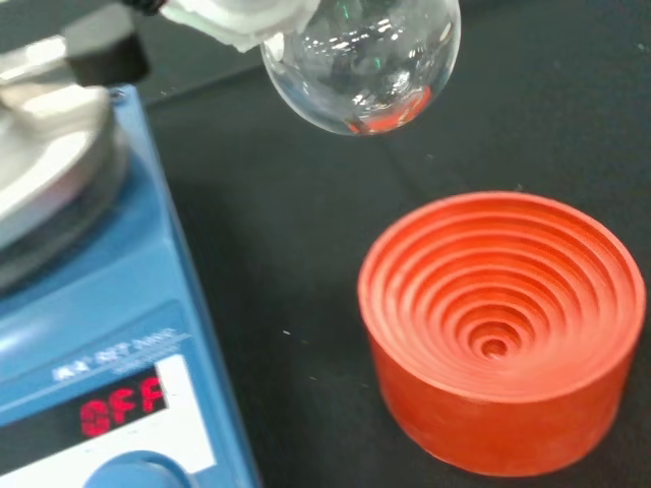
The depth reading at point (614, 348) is 20.2 cm.
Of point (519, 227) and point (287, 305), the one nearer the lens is point (519, 227).
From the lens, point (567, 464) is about 22.6 cm away.
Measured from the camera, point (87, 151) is 25.0 cm away.
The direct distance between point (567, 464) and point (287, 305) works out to 14.0 cm.
